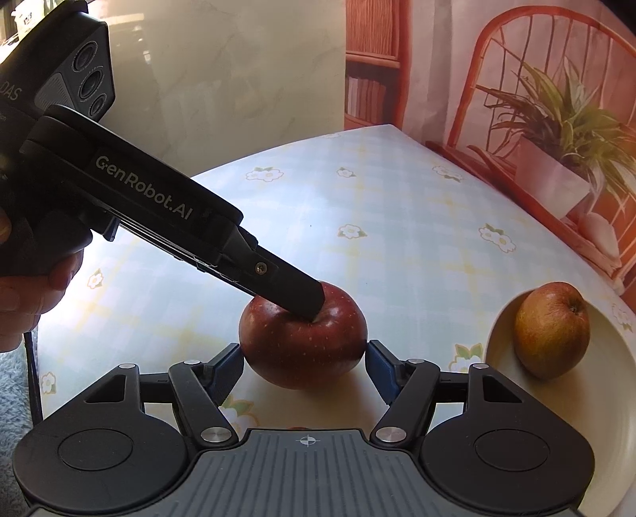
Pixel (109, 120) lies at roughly 79.2 centimetres from the camera.
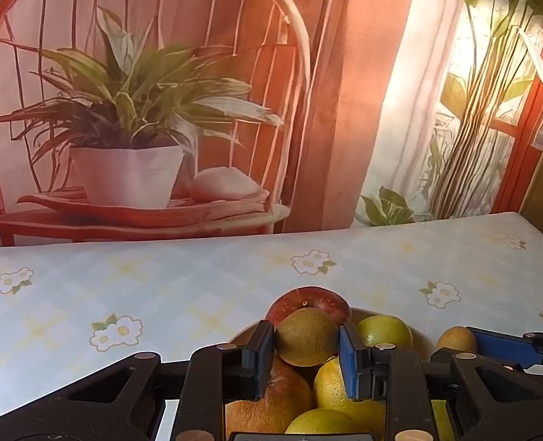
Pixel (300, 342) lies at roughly 13.3 centimetres from the camera.
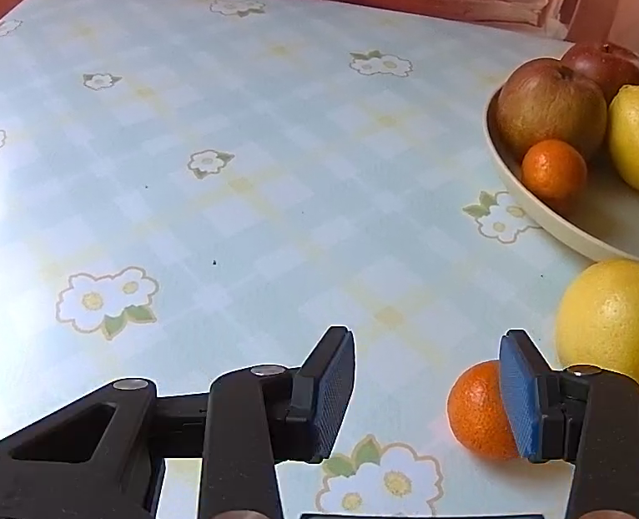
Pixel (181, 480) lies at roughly 20.5 centimetres from the camera.
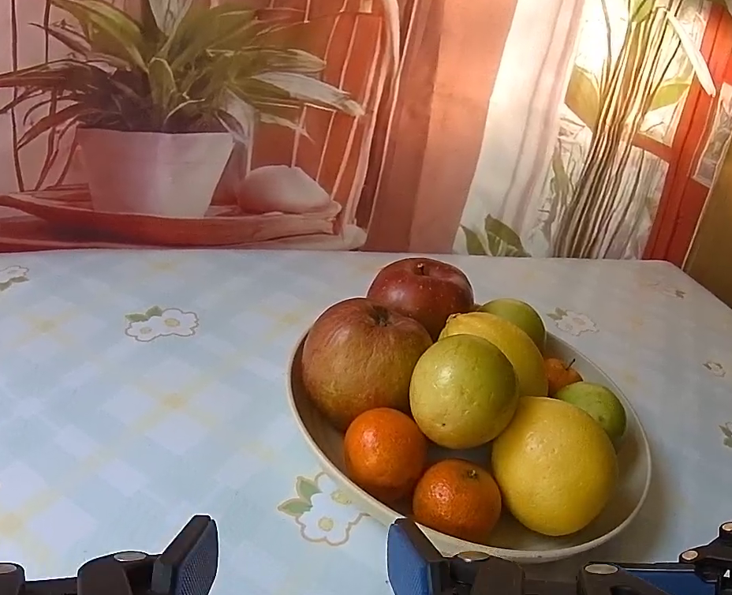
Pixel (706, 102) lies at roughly 64.8 centimetres from the camera.
